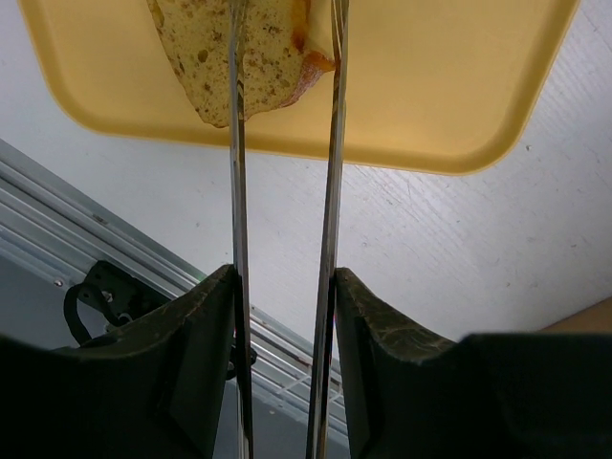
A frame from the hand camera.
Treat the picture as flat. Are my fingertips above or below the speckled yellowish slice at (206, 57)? below
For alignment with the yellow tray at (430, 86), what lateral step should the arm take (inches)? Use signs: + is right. +3.3
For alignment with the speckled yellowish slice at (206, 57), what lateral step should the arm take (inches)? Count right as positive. -1.9
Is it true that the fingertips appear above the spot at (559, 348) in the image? yes
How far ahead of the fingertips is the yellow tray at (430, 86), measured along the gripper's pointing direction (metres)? 0.131
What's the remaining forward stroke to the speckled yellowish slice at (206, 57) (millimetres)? 131
